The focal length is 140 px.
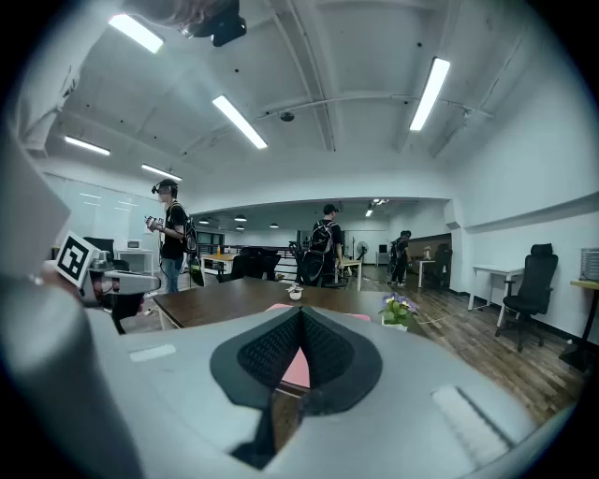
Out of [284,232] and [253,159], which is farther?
[284,232]

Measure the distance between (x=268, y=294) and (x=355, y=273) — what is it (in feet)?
15.107

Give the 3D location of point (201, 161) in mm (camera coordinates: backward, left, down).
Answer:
(-3578, 3160, -2363)

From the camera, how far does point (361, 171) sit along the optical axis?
2797mm

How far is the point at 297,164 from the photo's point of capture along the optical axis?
3.247 metres

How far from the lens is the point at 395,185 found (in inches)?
100.75

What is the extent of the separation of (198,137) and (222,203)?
6.528ft

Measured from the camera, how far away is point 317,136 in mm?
2696

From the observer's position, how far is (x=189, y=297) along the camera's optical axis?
61.3 cm

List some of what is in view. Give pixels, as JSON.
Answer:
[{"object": "mat", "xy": [280, 307]}]

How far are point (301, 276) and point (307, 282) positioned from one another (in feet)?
0.330

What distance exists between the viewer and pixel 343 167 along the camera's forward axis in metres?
2.925

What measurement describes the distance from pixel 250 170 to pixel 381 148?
343.1cm

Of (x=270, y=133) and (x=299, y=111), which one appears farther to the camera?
(x=270, y=133)

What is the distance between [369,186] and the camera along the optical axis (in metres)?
2.741

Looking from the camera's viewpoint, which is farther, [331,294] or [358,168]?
[358,168]

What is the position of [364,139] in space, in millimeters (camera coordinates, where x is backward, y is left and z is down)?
(-2600, -1393, -2132)

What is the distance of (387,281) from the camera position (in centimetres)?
377.3
